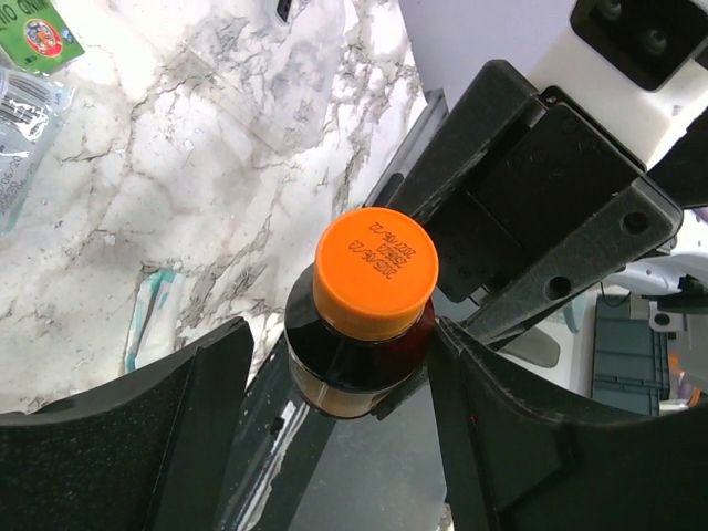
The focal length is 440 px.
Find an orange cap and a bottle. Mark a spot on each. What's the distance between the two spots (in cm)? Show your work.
Orange cap: pixel (374, 279), depth ≈ 9.5 cm
Bottle: pixel (360, 315), depth ≈ 9.4 cm
Offset in the image plane ≈ 0.8 cm
Depth offset = 9.5 - 9.4 = 0.1 cm
Straight-line distance = √(offset in the image plane² + depth offset²) = √(0.8² + 0.1²) = 0.8 cm
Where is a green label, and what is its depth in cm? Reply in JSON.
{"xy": [38, 41], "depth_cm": 19.0}
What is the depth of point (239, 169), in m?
0.322
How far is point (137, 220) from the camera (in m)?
0.253
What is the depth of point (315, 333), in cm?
11.7
